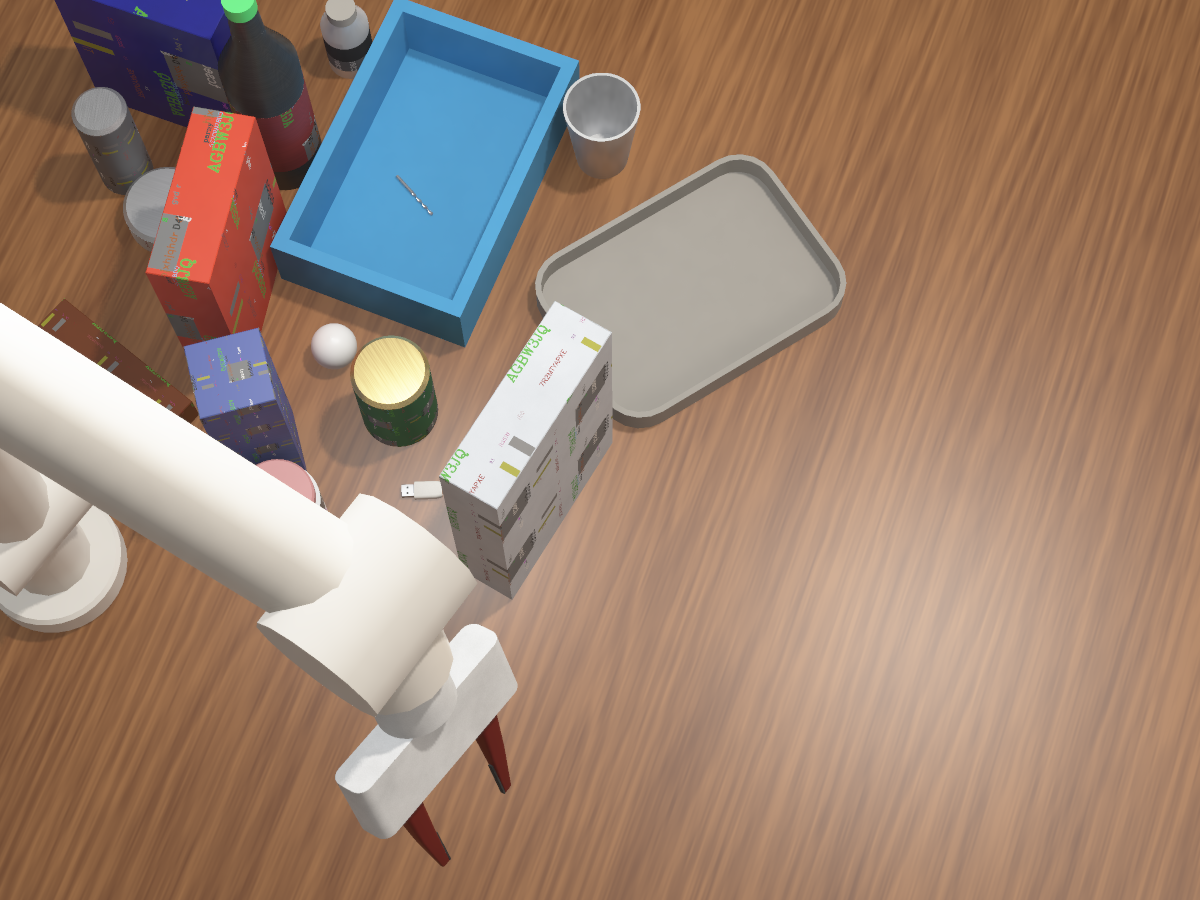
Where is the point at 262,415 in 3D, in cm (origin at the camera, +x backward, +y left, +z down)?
(-187.3, 29.8, -3.1)

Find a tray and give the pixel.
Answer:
(697, 286)

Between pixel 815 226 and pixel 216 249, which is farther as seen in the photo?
pixel 815 226

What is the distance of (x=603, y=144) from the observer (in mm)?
2060

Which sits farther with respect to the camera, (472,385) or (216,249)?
(472,385)

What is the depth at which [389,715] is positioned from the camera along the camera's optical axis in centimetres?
144.4

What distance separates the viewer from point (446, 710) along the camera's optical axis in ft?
4.793

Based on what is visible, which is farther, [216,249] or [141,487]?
[216,249]

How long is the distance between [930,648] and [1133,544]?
0.223 metres

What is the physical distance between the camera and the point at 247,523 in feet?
4.387

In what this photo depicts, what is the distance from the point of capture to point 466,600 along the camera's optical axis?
6.574ft

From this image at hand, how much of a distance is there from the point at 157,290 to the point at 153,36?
26.4 cm

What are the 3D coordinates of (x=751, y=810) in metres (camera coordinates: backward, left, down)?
(-1.935, -0.138, 0.329)

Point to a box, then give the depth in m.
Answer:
(243, 398), 1.849 m

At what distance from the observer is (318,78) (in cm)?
219.3

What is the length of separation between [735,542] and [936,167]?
451 mm

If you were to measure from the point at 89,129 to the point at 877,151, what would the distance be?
78.3 cm

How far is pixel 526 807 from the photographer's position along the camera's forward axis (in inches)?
76.27

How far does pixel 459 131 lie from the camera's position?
2.168m
